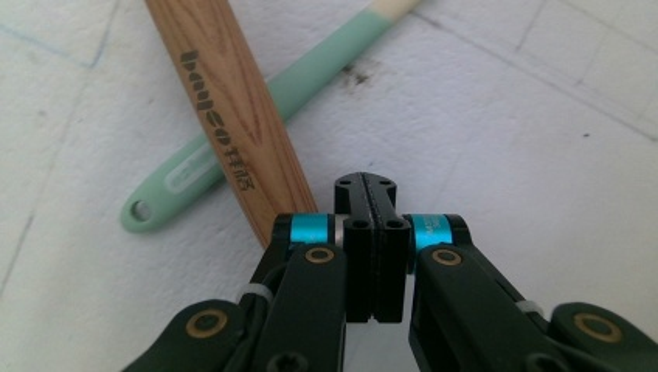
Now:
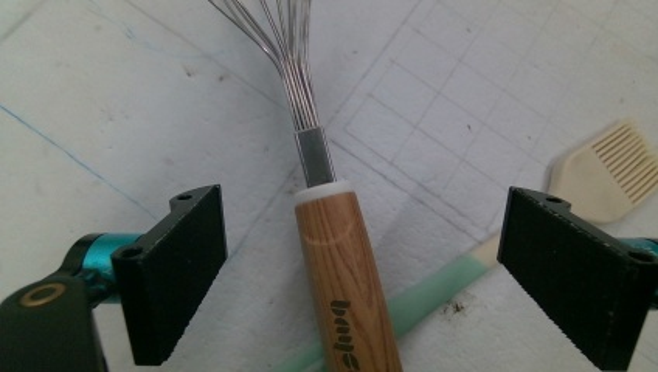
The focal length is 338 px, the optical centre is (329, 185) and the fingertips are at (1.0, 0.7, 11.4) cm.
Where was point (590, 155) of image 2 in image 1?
out of view
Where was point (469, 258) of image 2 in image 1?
[366, 14]
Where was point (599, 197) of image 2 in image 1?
out of view
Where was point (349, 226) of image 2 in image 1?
out of view
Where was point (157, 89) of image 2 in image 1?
out of view
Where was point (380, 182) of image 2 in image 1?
out of view
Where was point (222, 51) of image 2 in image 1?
out of view
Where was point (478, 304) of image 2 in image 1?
[386, 71]
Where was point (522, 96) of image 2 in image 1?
out of view
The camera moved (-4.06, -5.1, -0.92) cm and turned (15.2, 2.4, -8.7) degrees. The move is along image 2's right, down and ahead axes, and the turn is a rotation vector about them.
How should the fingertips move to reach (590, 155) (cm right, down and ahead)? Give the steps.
Match in image 1: out of view, so can't triangulate
Depth by eye ≈ 13.9 cm
Right of the camera ≈ 10.9 cm
Down from the camera ≈ -1.3 cm
Offset = (right, down, depth) - fingertips = (10.9, -1.3, 13.9) - (1.0, 0.7, 11.4) = (9.9, -2.0, 2.5) cm
Between the fingers? no
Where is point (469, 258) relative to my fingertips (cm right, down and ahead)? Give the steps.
Match in image 1: (366, 14)
Lens distortion: small
With the camera's turn undone = (366, 14) rotated by (-15.2, -2.4, 8.7) degrees = (366, 121)
Disparity in y = 121 - 258 = -137 px
Pixels from centre = 121 - 185 = -64 px
Depth = (focal length × move down - pixels from centre × move ahead) / disparity = (338 × (-5.1) - (-64) × (-0.92)) / (-137) = (-1723.8 - 58.88) / (-137) = -1782.68 / (-137) = 13.0 cm
Right of the camera = (x - centre x) × depth / focal length = (469 - 329) × 13.0 / 338 = 5.4 cm
Down from the camera = (y - centre y) × depth / focal length = (258 - 185) × 13.0 / 338 = 2.8 cm
Offset = (right, down, depth) - fingertips = (5.4, 2.8, 13.0) - (1.0, 0.7, 11.4) = (4.4, 2.1, 1.6) cm
Between the fingers? no
